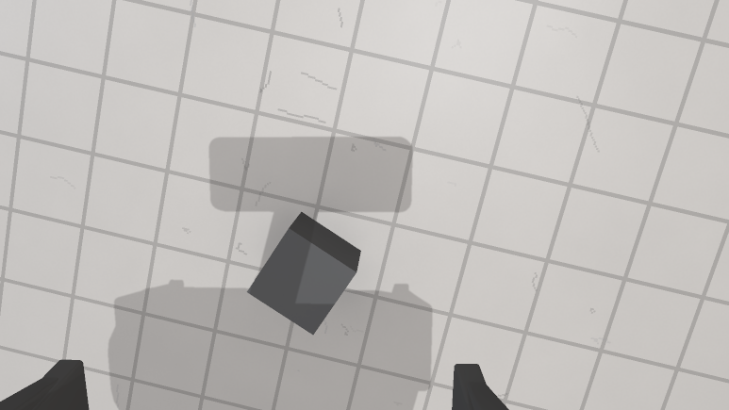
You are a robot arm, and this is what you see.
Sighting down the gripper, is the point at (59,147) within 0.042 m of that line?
No
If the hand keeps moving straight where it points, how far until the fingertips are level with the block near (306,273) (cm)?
~7.2 cm
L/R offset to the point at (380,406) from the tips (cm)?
Right: 2.8 cm
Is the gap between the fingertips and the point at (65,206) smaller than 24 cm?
Yes
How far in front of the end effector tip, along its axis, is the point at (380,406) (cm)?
~9.3 cm
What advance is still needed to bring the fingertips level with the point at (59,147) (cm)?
~10.7 cm
